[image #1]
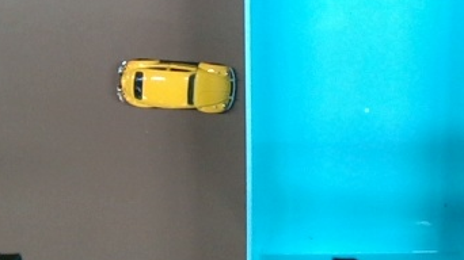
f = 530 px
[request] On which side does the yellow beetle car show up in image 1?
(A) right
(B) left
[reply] (B)
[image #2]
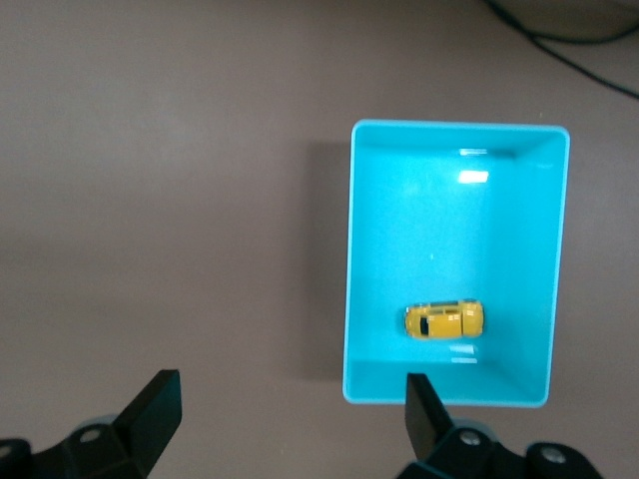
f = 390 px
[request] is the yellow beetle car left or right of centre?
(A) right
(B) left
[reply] (A)
